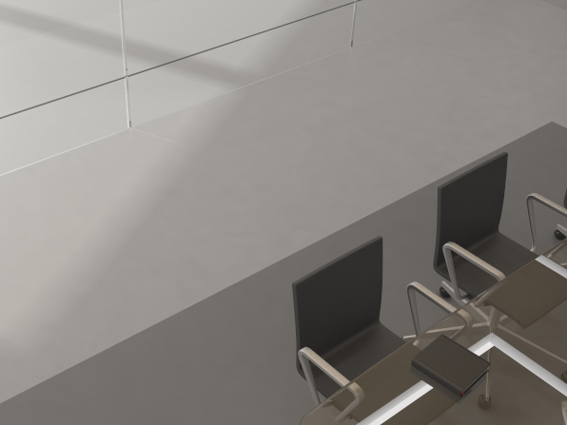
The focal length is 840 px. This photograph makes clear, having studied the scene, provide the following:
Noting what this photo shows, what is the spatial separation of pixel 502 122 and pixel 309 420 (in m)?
3.40

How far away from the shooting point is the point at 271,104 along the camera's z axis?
542cm

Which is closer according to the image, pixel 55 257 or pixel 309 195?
pixel 55 257

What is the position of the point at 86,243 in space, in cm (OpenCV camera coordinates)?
(-99, 16, 419)

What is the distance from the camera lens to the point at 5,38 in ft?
14.0

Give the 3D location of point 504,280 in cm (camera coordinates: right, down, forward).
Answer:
(77, 24, 299)

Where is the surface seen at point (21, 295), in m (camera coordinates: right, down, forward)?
(-1.22, 0.38, 3.86)

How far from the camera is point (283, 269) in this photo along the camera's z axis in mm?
4096

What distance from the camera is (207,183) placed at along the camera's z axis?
4.66 meters

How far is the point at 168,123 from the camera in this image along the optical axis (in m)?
5.17

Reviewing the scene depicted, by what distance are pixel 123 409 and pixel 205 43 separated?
260cm

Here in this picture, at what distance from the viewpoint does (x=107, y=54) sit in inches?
186

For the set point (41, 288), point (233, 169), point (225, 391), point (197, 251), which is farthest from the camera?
point (233, 169)

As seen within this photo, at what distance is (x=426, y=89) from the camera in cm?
567

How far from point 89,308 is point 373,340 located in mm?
1394

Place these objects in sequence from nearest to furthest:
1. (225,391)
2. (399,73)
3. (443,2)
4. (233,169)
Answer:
1. (225,391)
2. (233,169)
3. (399,73)
4. (443,2)

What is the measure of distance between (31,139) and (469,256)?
2.61m

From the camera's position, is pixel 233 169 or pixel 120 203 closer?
pixel 120 203

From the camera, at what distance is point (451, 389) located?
2.54 meters

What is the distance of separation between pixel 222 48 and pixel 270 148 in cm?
78

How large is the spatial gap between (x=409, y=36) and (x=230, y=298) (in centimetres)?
318

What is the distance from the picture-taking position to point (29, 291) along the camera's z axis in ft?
12.7

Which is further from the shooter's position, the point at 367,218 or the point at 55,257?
the point at 367,218
